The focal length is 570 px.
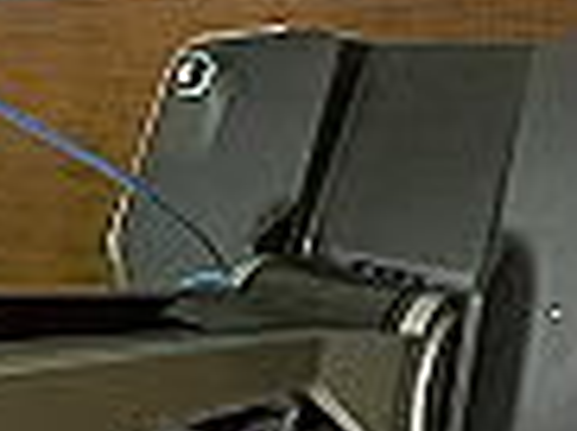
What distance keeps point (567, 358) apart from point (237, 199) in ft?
1.10

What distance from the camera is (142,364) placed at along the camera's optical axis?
207mm

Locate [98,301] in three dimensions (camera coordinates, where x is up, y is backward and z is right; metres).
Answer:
(-0.044, -0.318, -0.095)

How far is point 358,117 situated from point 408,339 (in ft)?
0.94

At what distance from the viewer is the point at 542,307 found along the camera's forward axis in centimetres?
39.3

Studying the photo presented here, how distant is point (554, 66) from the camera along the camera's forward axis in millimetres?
430

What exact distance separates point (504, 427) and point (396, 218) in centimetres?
20.1

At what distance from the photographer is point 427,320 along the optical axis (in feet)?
1.18

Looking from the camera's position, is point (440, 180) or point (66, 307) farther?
point (440, 180)

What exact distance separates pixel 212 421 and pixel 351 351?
3.18 inches

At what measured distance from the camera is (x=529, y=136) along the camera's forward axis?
0.43 metres

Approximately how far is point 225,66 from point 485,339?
40.1 cm

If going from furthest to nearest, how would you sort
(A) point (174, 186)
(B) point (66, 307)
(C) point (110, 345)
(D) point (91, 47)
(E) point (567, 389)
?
(D) point (91, 47), (A) point (174, 186), (E) point (567, 389), (B) point (66, 307), (C) point (110, 345)

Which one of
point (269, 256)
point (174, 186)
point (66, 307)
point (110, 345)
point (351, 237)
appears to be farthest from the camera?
point (174, 186)

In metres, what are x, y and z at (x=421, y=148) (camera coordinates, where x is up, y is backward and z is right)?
(0.063, -0.522, 0.125)

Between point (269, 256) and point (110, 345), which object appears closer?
point (110, 345)

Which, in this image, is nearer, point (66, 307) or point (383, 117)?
point (66, 307)

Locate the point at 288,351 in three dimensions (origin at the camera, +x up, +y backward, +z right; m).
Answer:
(-0.066, -0.283, 0.001)

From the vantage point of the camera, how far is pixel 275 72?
1.959ft

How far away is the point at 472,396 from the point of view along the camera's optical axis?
0.40m

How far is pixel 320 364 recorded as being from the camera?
303 mm

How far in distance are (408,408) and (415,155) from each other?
9.89 inches

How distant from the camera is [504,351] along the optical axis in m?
0.40
